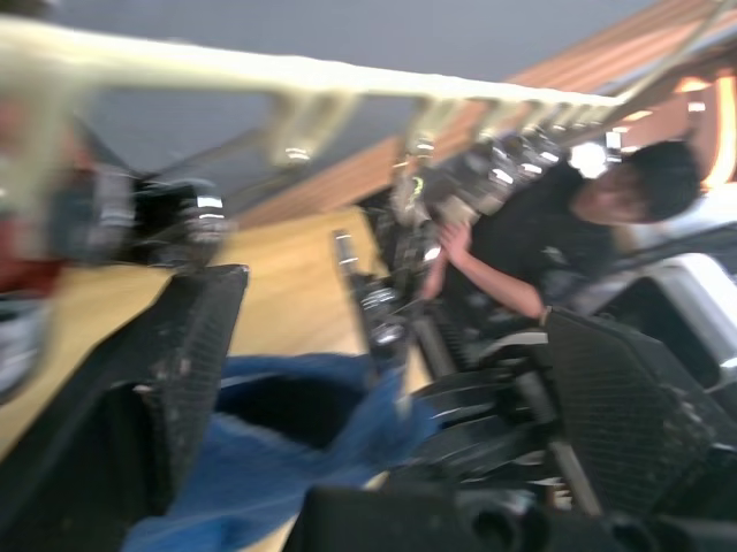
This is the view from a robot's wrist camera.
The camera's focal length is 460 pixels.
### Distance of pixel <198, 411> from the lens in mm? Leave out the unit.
75

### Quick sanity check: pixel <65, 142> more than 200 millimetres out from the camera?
no

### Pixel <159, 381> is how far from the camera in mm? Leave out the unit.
62

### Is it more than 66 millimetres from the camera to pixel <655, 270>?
yes

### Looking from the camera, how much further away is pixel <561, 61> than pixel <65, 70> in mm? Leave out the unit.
350

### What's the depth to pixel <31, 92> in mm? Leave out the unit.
81

